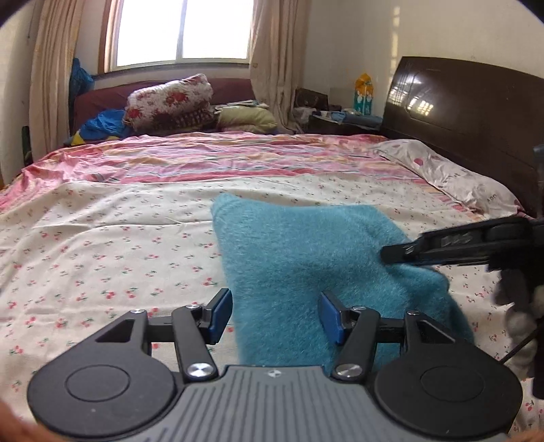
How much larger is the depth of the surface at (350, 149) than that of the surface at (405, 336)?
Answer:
931mm
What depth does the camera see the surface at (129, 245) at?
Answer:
329mm
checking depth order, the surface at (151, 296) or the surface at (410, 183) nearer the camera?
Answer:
the surface at (151, 296)
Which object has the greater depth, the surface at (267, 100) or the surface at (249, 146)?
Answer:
the surface at (267, 100)
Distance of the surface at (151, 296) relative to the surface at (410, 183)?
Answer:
825mm
